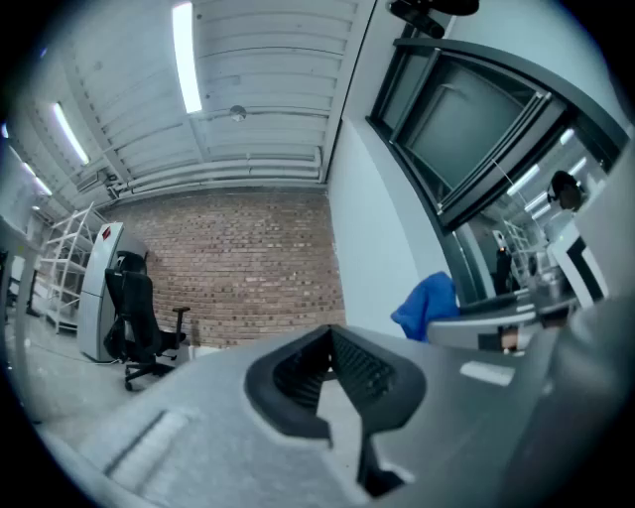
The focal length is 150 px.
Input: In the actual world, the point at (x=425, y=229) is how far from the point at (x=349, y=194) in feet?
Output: 2.8
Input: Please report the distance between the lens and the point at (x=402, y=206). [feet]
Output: 2.5
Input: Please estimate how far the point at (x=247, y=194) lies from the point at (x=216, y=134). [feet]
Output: 3.1
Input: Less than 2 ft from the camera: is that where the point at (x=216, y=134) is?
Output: nope
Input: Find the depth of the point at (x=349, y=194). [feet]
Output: 4.6
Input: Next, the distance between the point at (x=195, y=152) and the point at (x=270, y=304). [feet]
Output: 7.0
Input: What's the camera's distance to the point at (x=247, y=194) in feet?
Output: 6.2
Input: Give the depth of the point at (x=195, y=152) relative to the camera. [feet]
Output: 4.5
